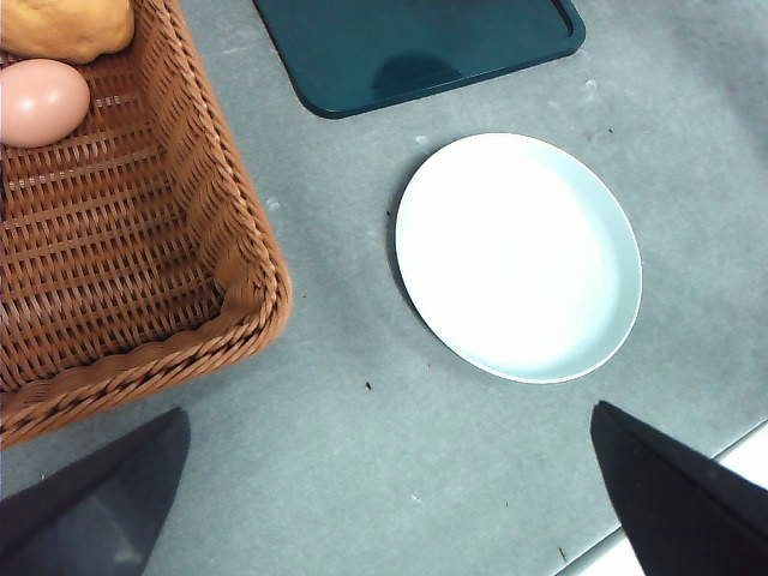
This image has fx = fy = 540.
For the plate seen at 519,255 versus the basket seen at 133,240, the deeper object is the plate.
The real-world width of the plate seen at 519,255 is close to 18.7cm.
